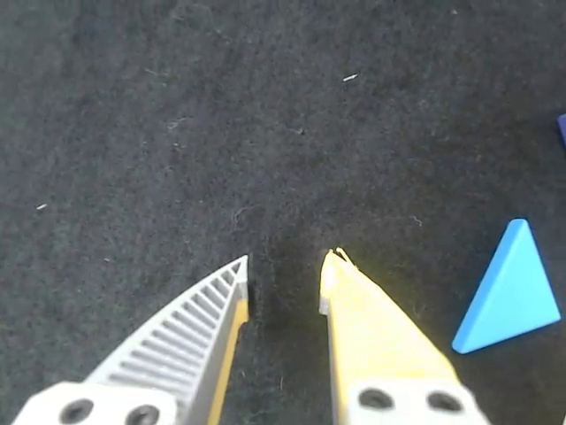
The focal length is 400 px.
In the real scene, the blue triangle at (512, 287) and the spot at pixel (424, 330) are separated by 3 centimetres, point to point.
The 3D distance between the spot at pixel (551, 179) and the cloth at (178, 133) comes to 13 centimetres.
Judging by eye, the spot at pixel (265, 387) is 14 centimetres from the camera.
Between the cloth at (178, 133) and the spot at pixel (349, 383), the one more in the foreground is the spot at pixel (349, 383).
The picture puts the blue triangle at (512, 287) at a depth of 13 centimetres.
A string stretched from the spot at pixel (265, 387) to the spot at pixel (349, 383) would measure 7 centimetres.
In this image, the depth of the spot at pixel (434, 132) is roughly 14 centimetres.
